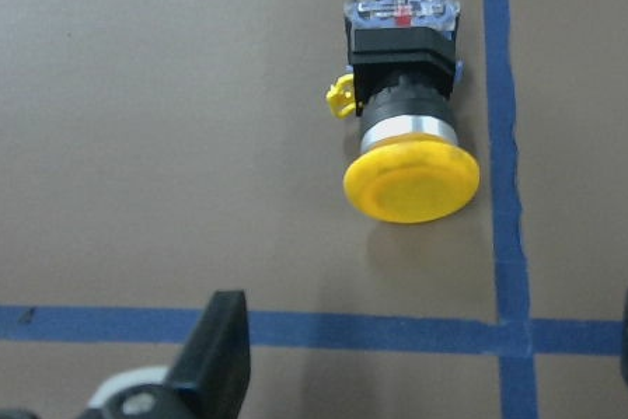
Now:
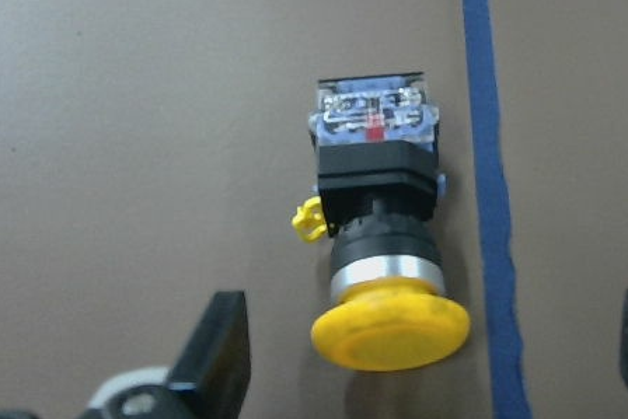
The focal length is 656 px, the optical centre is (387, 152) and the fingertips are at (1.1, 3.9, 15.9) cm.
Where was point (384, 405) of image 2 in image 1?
[400, 251]
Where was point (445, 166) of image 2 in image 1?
[460, 58]
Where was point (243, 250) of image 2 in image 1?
[278, 125]
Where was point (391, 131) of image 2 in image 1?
[417, 19]
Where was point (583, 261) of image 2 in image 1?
[578, 146]
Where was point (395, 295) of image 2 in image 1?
[420, 142]
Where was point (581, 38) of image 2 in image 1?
out of view
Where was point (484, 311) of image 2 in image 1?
[489, 182]
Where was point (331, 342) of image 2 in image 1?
[361, 185]
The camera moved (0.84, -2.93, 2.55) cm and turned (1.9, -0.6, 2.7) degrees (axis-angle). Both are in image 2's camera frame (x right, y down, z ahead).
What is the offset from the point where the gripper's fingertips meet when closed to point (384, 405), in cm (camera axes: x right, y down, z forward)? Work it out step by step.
Same point in image 1: (400, 251)
Lens distortion: small
With the camera's turn undone = (400, 251) rotated by (-1.9, 0.6, -2.7) degrees = (412, 273)
Parallax in y = 273 - 405 = -132 px
Pixels from centre = 273 - 152 = 121 px
Depth = (focal length * move down - pixels from centre * move ahead) / parallax = (656 * (-2.93) - 121 * 2.55) / (-132) = (-1922.08 - 308.55) / (-132) = -2230.63 / (-132) = 16.9 cm
Right of the camera = (x - centre x) * depth / focal length = (384 - 387) * 16.9 / 656 = -0.1 cm
Down from the camera = (y - centre y) * depth / focal length = (405 - 152) * 16.9 / 656 = 6.5 cm
From the fingertips = (right, down, depth) - fingertips = (-0.1, 6.5, 16.9) - (1.1, 3.9, 15.9) = (-1.2, 2.6, 1.0) cm
Between the fingers? no
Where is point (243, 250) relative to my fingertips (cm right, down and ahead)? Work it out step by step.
Same point in image 1: (278, 125)
Lens distortion: small
With the camera's turn undone = (278, 125) rotated by (-1.9, 0.6, -2.7) degrees = (284, 152)
Parallax in y = 152 - 250 = -98 px
Pixels from centre = 152 - 152 = 0 px
Depth = (focal length * move down - pixels from centre * move ahead) / parallax = (656 * (-2.93) - 0 * 2.55) / (-98) = (-1922.08 - 0) / (-98) = -1922.08 / (-98) = 19.6 cm
Right of the camera = (x - centre x) * depth / focal length = (243 - 387) * 19.6 / 656 = -4.3 cm
Down from the camera = (y - centre y) * depth / focal length = (250 - 152) * 19.6 / 656 = 2.9 cm
From the fingertips = (right, down, depth) - fingertips = (-4.3, 2.9, 19.6) - (1.1, 3.9, 15.9) = (-5.4, -1.0, 3.7) cm
Between the fingers? no
